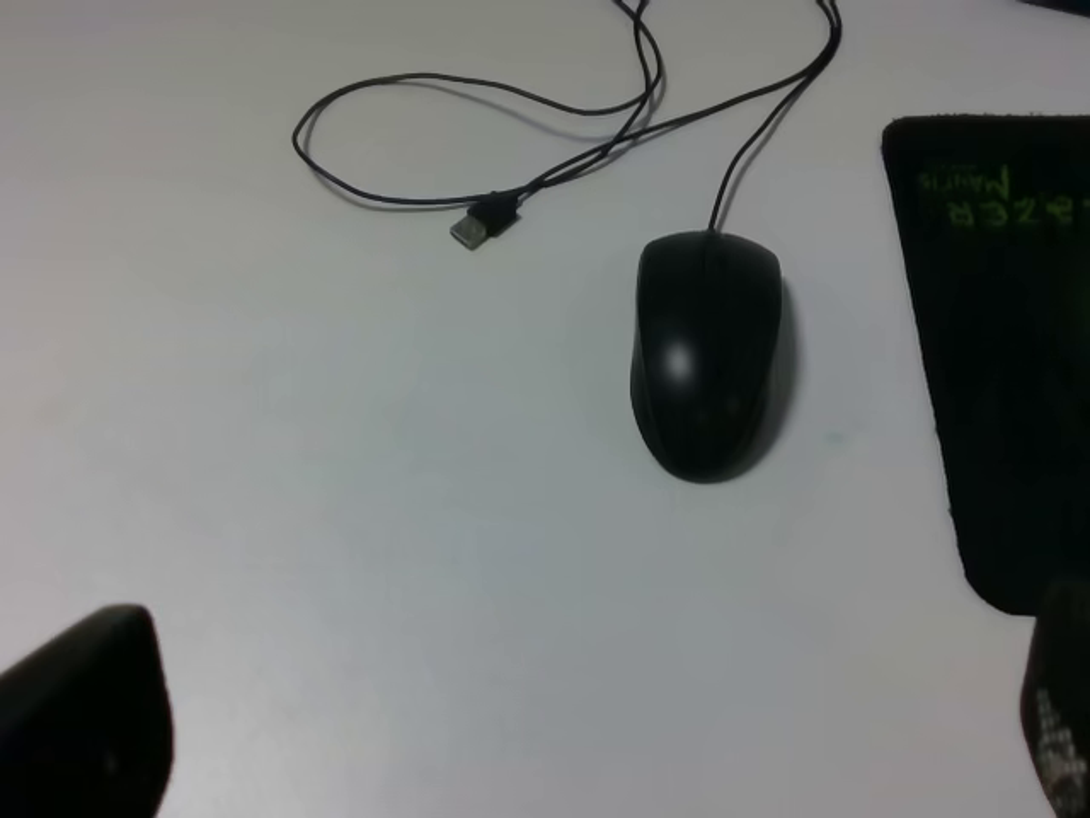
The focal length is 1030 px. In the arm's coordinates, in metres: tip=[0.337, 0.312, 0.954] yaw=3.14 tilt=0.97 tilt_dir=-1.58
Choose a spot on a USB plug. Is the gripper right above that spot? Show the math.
USB plug: at (482, 220)
Where the gripper would land: below the picture
Error right in the picture ~ -0.030 m
Error up in the picture ~ 0.279 m
Picture right, in the arm's axes = (cos(yaw), sin(yaw)) = (cos(3.14), sin(3.14)) = (-1.000, 0.002)
Picture up, in the arm's axes = (-sin(yaw), cos(yaw)) = (-0.002, -1.000)
Move = error right * picture right + error up * picture up = -0.030 * (-1.000, 0.002) + 0.279 * (-0.002, -1.000) = (0.029, -0.279) m
Goal = tip + move = (0.337, 0.312) + (0.029, -0.279) = (0.366, 0.033) m
Length of the move = sqrt(0.029**2 + (-0.279)**2) = 0.281 m
Lined up (within 0.02 m)? 0.281 >= 0.02, so no
